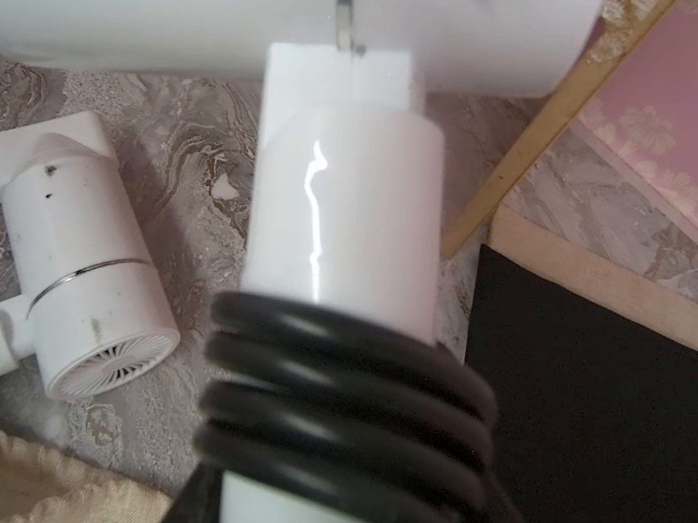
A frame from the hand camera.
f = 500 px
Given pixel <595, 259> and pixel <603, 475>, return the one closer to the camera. pixel <603, 475>
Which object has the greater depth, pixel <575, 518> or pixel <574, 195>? pixel <574, 195>
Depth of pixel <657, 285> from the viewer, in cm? 41.9 cm
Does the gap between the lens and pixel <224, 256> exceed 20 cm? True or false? true
